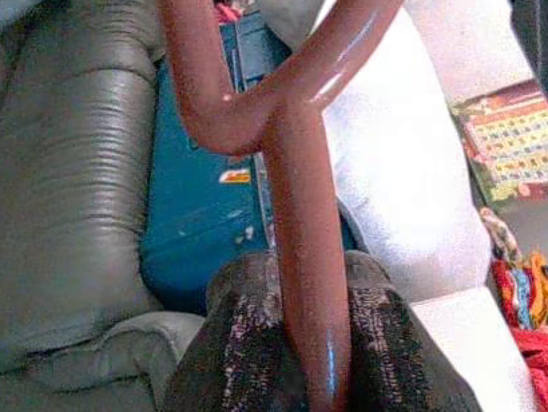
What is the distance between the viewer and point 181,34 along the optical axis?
0.08m

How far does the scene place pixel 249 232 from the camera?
674 mm

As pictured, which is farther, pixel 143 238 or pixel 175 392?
pixel 143 238

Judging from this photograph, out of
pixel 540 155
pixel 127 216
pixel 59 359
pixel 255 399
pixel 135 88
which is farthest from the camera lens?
pixel 540 155

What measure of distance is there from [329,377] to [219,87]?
4.1cm

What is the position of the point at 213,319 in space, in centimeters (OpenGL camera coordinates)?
(-0.8, -1.5, -7.0)

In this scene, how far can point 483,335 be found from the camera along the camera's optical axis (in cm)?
68.2

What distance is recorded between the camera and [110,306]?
0.66 m

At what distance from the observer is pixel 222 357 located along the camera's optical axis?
62mm

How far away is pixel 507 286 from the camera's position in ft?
4.12

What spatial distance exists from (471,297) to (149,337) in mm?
411

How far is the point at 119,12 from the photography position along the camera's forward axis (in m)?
1.05

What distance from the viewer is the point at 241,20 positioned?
94.1 centimetres

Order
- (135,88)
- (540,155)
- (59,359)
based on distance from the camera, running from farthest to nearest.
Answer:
(540,155) > (135,88) > (59,359)

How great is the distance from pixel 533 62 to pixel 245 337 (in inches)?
5.39

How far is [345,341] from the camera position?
6.7cm

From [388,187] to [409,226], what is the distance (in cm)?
6.6

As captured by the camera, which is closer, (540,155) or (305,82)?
(305,82)

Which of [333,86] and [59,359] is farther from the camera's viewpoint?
[59,359]

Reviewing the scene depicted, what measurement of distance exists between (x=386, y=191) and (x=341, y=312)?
0.66 metres

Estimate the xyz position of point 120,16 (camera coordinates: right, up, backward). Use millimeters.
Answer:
(-293, 360, -1042)

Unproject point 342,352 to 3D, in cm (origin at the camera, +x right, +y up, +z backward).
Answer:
(0.8, -1.8, -6.6)

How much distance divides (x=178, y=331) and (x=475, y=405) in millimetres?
591
